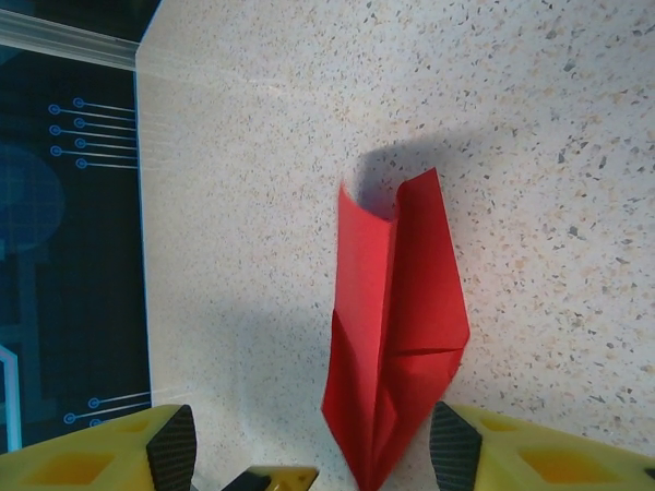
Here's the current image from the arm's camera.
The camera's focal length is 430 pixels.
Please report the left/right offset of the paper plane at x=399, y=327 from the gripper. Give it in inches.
2.0 in right.
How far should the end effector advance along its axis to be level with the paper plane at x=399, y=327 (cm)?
13.7 cm.
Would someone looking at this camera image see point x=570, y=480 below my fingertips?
Yes.
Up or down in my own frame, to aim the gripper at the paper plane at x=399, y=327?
Down.
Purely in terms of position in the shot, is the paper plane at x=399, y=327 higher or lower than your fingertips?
Higher.
